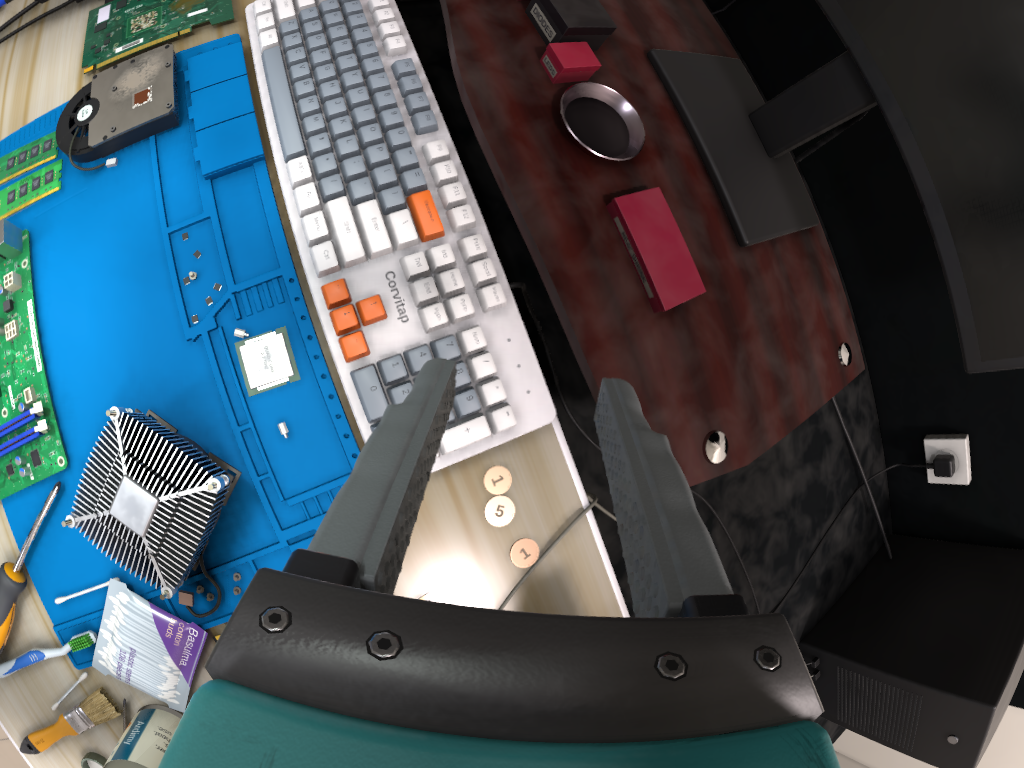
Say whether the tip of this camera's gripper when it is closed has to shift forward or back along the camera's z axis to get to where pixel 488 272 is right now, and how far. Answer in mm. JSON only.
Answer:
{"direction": "forward", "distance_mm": 143}

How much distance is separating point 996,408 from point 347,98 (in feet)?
2.955

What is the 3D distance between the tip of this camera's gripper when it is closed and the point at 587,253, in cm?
17.1

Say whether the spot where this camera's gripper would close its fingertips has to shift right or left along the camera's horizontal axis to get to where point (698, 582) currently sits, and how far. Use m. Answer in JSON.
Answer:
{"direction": "right", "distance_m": 0.029}

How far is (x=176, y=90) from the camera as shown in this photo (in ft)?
0.841

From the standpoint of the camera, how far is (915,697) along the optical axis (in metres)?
0.360

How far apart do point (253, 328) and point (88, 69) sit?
1.026 feet

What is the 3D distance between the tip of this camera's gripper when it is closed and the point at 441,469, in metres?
0.174

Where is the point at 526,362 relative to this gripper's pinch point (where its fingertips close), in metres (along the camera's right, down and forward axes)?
(0.005, -0.017, 0.157)

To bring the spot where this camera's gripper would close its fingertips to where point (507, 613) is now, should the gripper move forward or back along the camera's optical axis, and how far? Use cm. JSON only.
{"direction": "back", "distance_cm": 10.9}

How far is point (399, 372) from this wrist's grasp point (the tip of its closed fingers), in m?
0.147

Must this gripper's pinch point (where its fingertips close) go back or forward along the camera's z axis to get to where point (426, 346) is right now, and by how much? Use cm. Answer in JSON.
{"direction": "forward", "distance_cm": 13.1}

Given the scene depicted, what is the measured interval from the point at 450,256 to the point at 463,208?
37mm

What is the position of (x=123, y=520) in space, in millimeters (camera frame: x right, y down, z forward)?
(-214, 75, 192)

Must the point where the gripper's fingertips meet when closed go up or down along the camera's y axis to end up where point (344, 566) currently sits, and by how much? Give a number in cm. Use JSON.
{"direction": "down", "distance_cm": 2.8}

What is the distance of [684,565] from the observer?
0.270ft

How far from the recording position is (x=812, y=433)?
59.1 centimetres

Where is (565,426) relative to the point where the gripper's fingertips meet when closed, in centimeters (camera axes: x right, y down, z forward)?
(4.7, 3.9, 28.8)

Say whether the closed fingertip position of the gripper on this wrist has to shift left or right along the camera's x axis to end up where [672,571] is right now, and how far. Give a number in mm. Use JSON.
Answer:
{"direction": "right", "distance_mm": 25}

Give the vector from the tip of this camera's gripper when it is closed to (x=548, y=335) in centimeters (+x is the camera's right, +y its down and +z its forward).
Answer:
(3.0, -4.9, 28.9)
